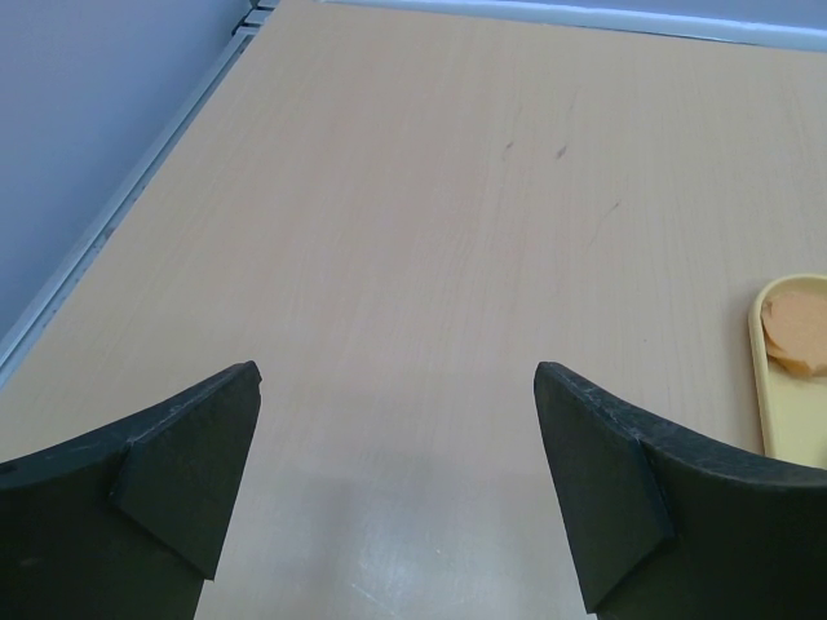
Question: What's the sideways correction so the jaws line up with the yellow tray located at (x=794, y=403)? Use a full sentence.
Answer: The left/right gap between the gripper fingers and the yellow tray located at (x=794, y=403) measures 17.9 cm right.

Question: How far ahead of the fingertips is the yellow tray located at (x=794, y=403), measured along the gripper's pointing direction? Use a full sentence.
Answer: Along where the gripper points, the separation between its tips and the yellow tray located at (x=794, y=403) is 3.1 cm.

